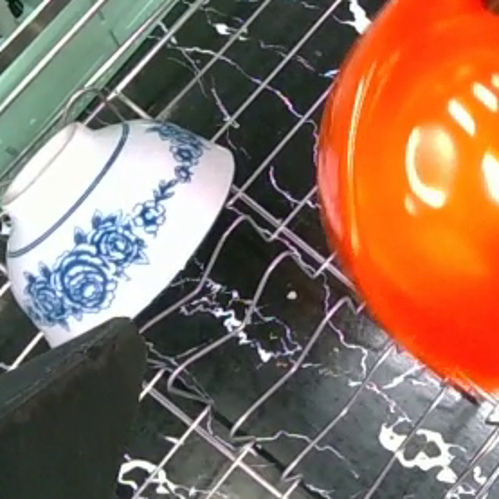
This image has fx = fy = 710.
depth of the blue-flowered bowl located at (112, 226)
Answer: 269 millimeters.
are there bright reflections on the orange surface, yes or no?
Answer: yes
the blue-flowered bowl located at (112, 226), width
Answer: 98 millimeters.
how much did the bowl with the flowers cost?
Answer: i can't tell its price from a photo.
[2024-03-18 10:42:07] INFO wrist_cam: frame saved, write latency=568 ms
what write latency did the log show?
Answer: 568 ms
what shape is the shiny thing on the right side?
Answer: it has a rounded, curved outline, though part of it is cut off by the edge of the photo.
